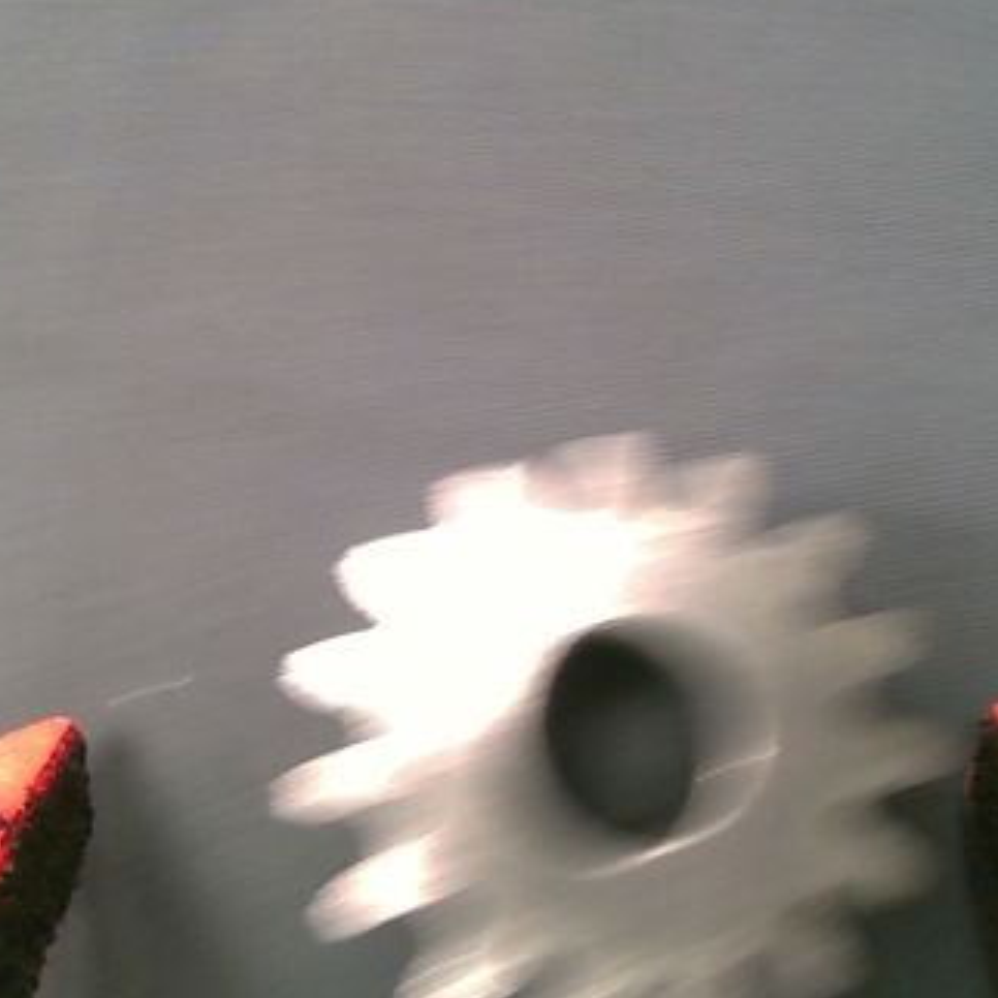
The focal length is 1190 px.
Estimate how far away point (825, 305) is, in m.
0.110
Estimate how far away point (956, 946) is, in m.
0.097
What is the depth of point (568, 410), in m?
0.108
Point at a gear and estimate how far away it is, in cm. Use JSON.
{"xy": [574, 574], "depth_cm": 8.5}
